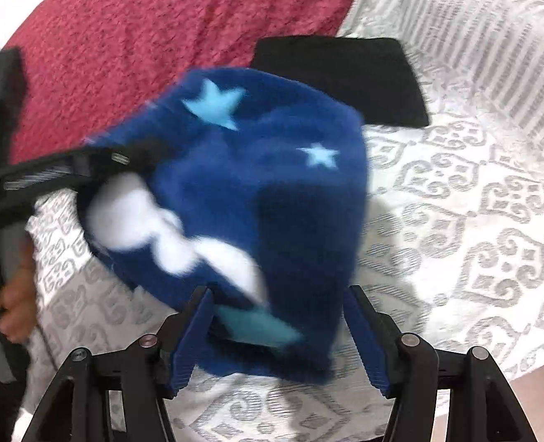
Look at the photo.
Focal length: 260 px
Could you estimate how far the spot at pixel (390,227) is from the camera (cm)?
The spot at pixel (390,227) appears at a camera distance of 20.7 cm.
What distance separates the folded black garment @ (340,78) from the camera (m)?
Along the camera's viewing axis, the folded black garment @ (340,78) is 0.309 m out.
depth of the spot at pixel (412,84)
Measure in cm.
From the viewpoint of this photo, the spot at pixel (412,84) is 27.3 cm away.
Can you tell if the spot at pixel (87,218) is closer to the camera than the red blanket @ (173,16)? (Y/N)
Y
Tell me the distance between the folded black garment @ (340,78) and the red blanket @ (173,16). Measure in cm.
Straight-line distance, the folded black garment @ (340,78) to the red blanket @ (173,16): 34.2 cm.
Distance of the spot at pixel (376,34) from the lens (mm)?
The range from the camera to the spot at pixel (376,34) is 365 mm.
